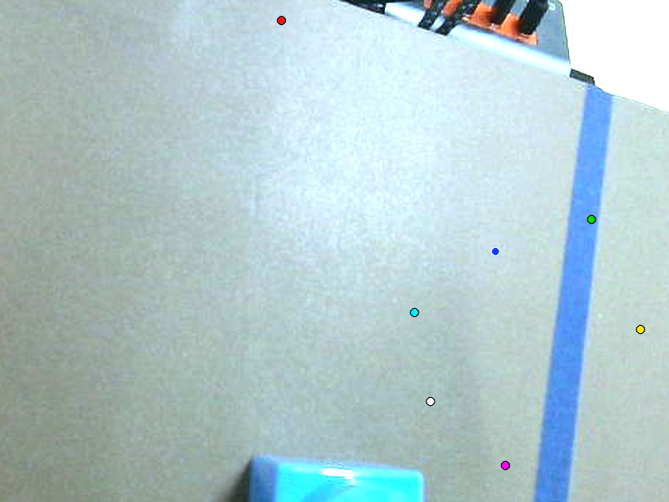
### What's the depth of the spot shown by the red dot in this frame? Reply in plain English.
That's 0.206 meters.

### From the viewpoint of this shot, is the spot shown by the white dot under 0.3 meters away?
yes

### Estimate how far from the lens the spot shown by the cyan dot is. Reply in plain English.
That's 0.193 meters.

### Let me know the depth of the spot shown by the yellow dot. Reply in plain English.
It's about 0.210 meters away.

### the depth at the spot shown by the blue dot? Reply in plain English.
0.205 meters.

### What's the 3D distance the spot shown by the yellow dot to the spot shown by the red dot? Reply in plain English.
That's roughly 0.146 meters.

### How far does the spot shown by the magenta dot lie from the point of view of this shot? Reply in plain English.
0.189 meters or so.

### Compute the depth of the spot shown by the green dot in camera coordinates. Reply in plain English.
Looks like 0.216 meters.

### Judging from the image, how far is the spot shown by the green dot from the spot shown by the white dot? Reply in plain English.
Approximately 0.080 meters.

